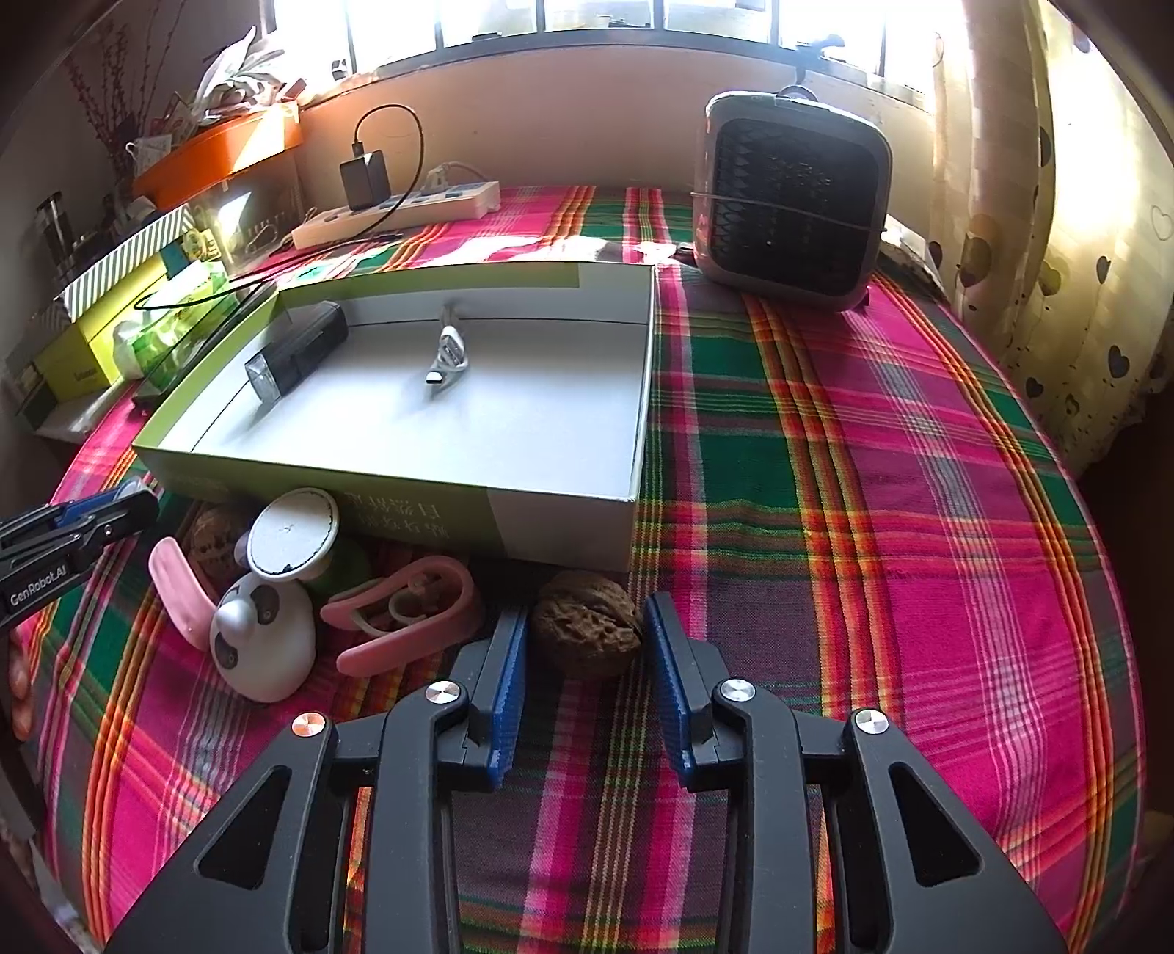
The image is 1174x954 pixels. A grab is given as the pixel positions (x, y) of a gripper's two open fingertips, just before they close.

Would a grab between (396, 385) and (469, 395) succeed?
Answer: No

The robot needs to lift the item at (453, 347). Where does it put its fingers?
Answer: [[420, 361], [484, 372]]

